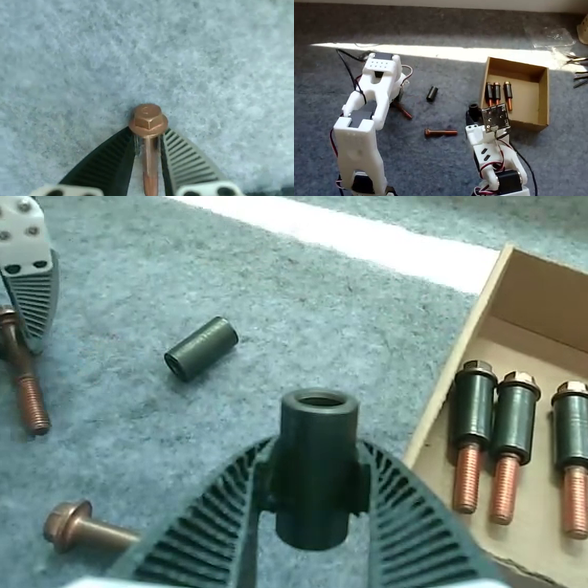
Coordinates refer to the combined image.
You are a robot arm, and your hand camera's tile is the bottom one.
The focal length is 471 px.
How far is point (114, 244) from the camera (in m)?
0.29
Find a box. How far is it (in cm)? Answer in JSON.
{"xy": [581, 318], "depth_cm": 25.4}
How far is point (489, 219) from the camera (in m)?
0.34
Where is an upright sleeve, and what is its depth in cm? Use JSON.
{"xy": [319, 422], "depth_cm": 10.8}
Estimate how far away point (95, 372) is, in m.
0.23
